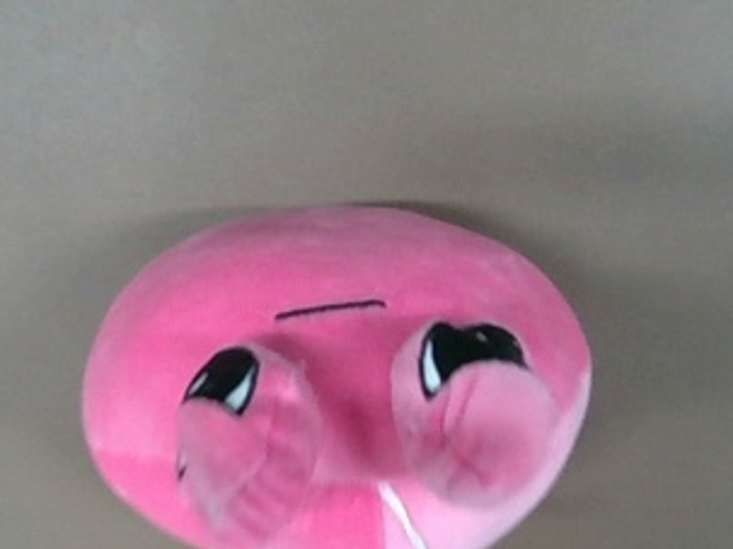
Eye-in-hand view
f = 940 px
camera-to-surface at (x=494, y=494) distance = 25.6 centimeters
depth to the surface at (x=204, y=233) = 41.0 centimeters
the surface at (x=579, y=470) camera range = 43.8 centimeters
